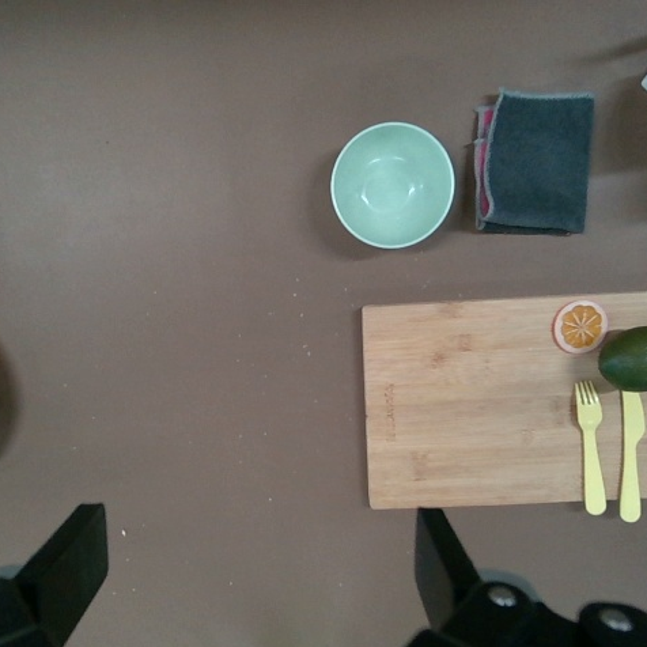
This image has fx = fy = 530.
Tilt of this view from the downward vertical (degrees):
9
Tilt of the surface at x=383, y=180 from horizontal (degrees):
9
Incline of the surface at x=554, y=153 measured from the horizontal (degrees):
7
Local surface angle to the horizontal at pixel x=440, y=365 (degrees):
0
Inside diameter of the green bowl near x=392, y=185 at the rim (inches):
4.3
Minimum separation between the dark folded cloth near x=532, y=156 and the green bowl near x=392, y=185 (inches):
1.1
